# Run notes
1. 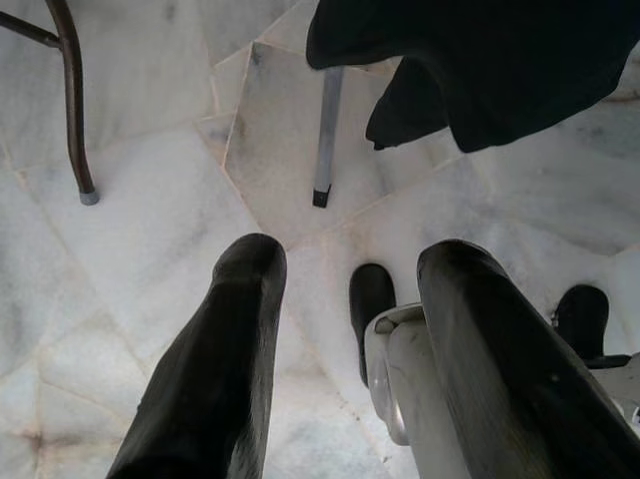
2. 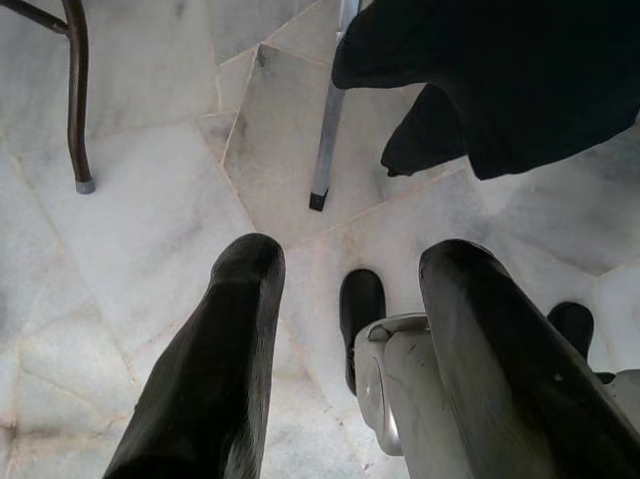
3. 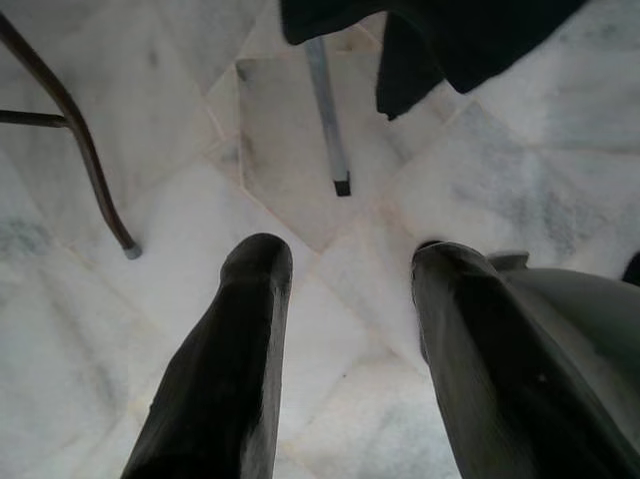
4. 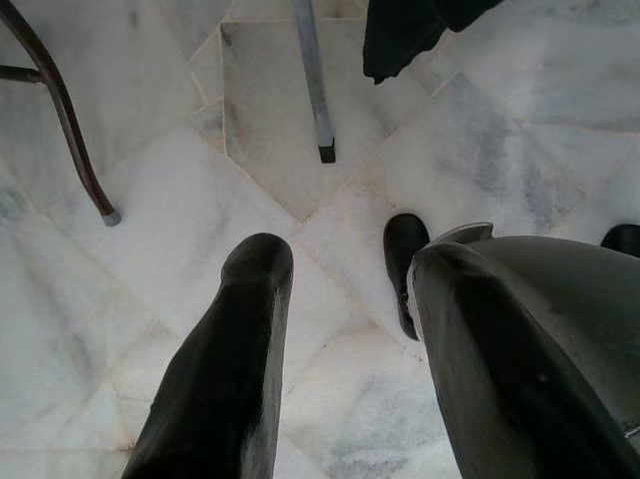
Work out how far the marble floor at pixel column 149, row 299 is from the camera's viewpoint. 67.8 cm.
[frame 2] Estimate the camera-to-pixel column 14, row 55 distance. 66.0 cm.
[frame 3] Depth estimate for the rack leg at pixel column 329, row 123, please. 51.5 cm.
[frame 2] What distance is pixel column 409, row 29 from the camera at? 17.1 cm.
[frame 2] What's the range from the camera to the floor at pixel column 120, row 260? 64.6 cm.
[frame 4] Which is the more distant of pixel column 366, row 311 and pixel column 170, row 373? Pixel column 366, row 311.
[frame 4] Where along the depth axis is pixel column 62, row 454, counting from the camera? 72.1 cm.
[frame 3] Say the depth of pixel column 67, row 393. 73.0 cm.
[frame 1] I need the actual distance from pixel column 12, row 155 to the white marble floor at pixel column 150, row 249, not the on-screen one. 27.9 cm.
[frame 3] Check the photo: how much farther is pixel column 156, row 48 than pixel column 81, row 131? 12.5 cm.
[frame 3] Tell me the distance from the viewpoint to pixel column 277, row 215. 64.9 cm.
